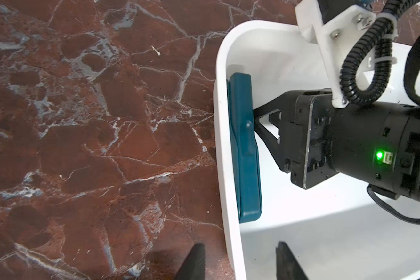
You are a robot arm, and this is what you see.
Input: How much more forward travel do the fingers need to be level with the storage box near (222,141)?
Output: 84 millimeters.
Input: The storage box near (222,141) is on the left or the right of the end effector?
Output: Left.
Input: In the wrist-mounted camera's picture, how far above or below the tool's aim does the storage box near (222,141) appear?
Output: Up 7 millimeters.
